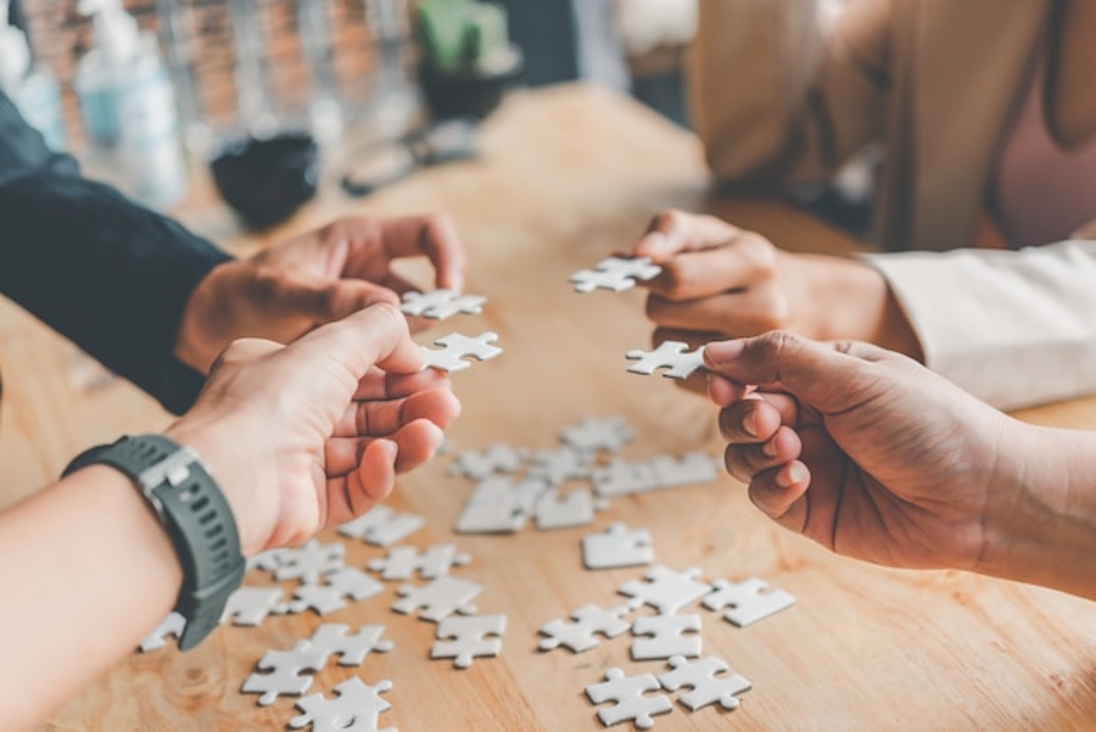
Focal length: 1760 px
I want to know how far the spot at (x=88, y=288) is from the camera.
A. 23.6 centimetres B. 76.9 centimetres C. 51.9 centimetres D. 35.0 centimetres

B

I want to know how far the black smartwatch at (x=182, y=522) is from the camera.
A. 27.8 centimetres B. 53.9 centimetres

B

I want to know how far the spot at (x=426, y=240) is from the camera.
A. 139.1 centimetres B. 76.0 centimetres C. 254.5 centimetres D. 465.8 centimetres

B

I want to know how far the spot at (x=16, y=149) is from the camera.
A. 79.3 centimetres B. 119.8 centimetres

A

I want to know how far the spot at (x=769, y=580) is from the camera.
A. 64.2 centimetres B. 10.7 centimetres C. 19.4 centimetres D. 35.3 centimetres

A

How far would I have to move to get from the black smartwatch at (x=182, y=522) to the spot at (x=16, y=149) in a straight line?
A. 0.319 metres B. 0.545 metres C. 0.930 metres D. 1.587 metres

A

